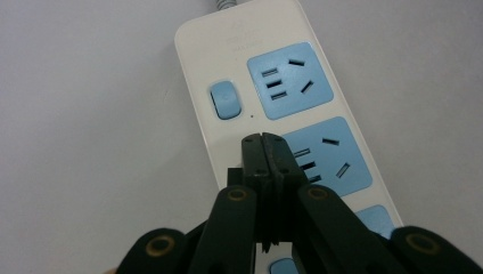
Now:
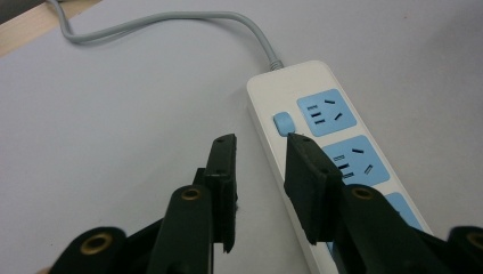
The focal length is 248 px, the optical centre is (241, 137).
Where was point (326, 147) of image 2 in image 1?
[284, 137]
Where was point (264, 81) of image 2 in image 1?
[201, 30]
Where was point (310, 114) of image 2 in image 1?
[265, 84]
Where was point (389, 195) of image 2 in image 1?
[367, 209]
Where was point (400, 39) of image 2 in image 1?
out of view
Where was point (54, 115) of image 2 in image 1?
out of view
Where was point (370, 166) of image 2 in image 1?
[346, 164]
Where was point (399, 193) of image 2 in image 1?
[382, 205]
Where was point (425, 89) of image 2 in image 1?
[438, 38]
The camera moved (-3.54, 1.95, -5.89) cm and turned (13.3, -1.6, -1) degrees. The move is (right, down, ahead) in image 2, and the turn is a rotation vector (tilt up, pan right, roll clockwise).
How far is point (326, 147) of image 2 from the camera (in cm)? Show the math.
Match in image 1: (284, 137)
Lens distortion: small
Without the rotation = (284, 137) rotated by (-13.3, 1.6, 1) degrees = (292, 197)
Shift in y = 197 - 147 = 50 px
Pixels from centre = 197 - 137 = 60 px
Depth = (focal length * move down - pixels from centre * move ahead) / shift = (248 * 1.95 - 60 * (-5.89)) / 50 = (483.6 - (-353.4)) / 50 = 837 / 50 = 16.7 cm
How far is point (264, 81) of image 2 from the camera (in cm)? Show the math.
Match in image 1: (201, 30)
Lens distortion: small
Without the rotation = (201, 30) rotated by (-13.3, 1.6, 1) degrees = (212, 93)
Shift in x = 212 - 264 = -52 px
Pixels from centre = 212 - 241 = -29 px
Depth = (focal length * move right - pixels from centre * move ahead) / shift = (248 * (-3.54) - (-29) * (-5.89)) / (-52) = (-877.92 - 170.81) / (-52) = -1048.73 / (-52) = 20.2 cm
